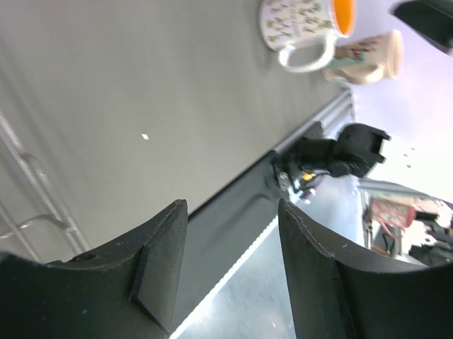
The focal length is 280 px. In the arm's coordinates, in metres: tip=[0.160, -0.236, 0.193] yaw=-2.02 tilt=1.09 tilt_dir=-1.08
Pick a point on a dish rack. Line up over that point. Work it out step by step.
Dish rack: pixel (57, 217)
Going straight down, the gripper lands at: (96, 182)
Gap right in the picture ≈ -0.035 m
Gap up in the picture ≈ -0.029 m
Picture right, in the arm's axes = (cos(yaw), sin(yaw)) = (cos(-2.02), sin(-2.02)) = (-0.434, -0.901)
Picture up, in the arm's axes = (-sin(yaw), cos(yaw)) = (0.901, -0.434)
Move = gap right × picture right + gap up × picture up = -0.035 × (-0.434, -0.901) + (-0.029) × (0.901, -0.434) = (-0.011, 0.044) m
Target = tip + move = (0.160, -0.236) + (-0.011, 0.044) = (0.149, -0.192) m
Length of the move = √((-0.011)² + 0.044²) = 0.045 m
Lined up already (within 0.02 m)? 0.045 ≥ 0.02, so no
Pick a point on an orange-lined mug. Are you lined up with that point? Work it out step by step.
Orange-lined mug: pixel (294, 25)
Going straight down, the gripper lands at: (96, 182)
Gap right in the picture ≈ 0.257 m
Gap up in the picture ≈ 0.211 m
Picture right, in the arm's axes = (cos(yaw), sin(yaw)) = (cos(-2.02), sin(-2.02)) = (-0.434, -0.901)
Picture up, in the arm's axes = (-sin(yaw), cos(yaw)) = (0.901, -0.434)
Move = gap right × picture right + gap up × picture up = 0.257 × (-0.434, -0.901) + 0.211 × (0.901, -0.434) = (0.079, -0.323) m
Target = tip + move = (0.160, -0.236) + (0.079, -0.323) = (0.239, -0.559) m
Length of the move = √(0.079² + (-0.323)²) = 0.333 m
Lined up (within 0.02 m)? 0.333 ≥ 0.02, so no
